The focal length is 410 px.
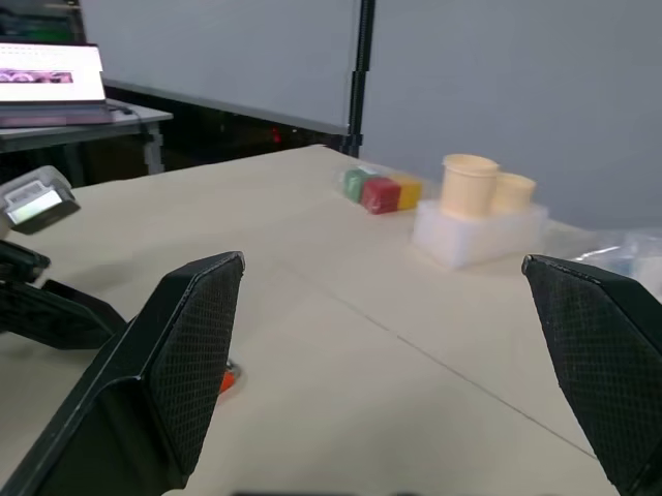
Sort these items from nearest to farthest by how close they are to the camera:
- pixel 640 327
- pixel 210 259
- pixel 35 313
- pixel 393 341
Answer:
pixel 640 327 → pixel 210 259 → pixel 35 313 → pixel 393 341

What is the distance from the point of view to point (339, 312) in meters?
0.363

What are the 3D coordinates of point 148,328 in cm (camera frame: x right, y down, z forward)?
(-2.9, 1.3, 6.5)

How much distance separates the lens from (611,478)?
2.75 inches

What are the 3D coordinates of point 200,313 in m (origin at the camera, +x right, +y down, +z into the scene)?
(-0.023, 0.012, 0.074)

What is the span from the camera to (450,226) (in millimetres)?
446

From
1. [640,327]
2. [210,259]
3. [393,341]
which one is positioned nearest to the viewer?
[640,327]

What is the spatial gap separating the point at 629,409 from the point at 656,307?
0.018 m

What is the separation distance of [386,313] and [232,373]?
0.148 m

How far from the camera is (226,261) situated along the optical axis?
0.090m

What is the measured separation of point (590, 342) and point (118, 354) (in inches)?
3.24

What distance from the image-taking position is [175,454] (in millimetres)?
66

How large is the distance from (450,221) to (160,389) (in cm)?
41.9

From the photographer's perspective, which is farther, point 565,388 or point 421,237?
point 421,237

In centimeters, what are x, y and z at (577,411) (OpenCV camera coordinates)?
(5.0, 3.3, 8.0)

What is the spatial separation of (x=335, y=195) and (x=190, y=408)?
57.1cm

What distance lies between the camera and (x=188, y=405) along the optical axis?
2.72 inches

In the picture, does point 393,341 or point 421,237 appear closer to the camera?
point 393,341

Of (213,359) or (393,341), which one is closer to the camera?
(213,359)

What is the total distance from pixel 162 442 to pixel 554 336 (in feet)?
0.266

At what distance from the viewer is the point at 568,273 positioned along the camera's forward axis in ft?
0.275

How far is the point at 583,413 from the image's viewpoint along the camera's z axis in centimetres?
7.8

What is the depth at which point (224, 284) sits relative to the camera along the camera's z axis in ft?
0.287
